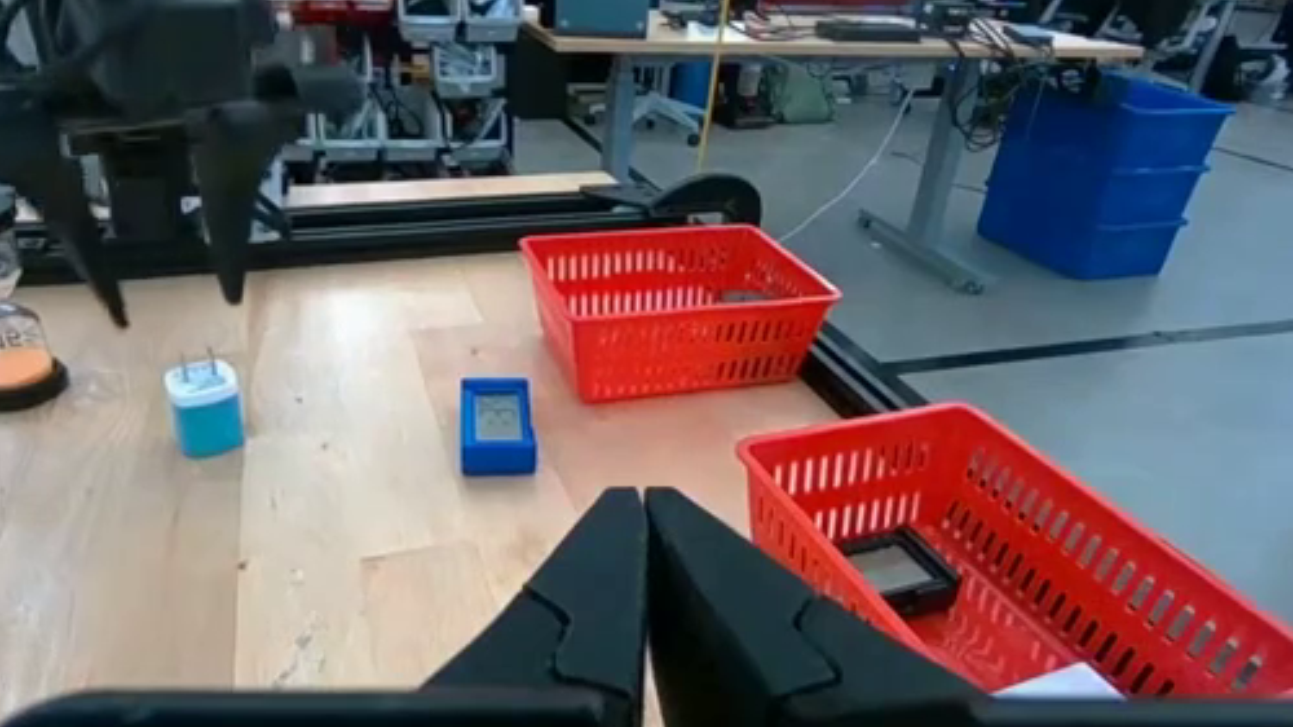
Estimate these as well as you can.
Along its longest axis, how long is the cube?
The longest side of the cube is approximately 1.8 inches.
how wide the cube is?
From the image, the width of the cube is estimated at 1.1 inches.
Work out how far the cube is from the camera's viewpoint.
The camera is separated from the cube by 15.1 inches.
